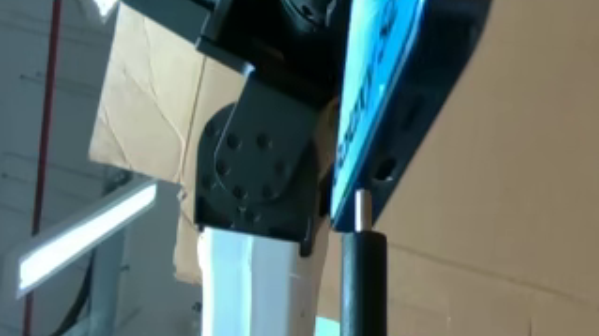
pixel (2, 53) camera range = 419.2 centimetres
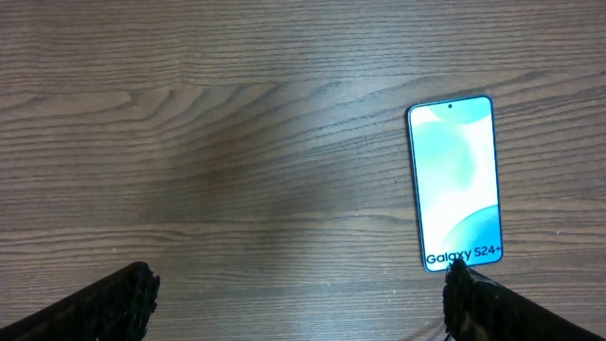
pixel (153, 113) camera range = 27.5 centimetres
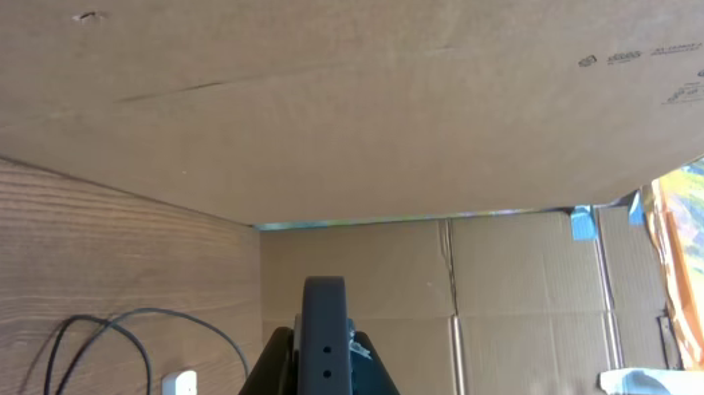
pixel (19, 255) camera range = 41.0 centimetres
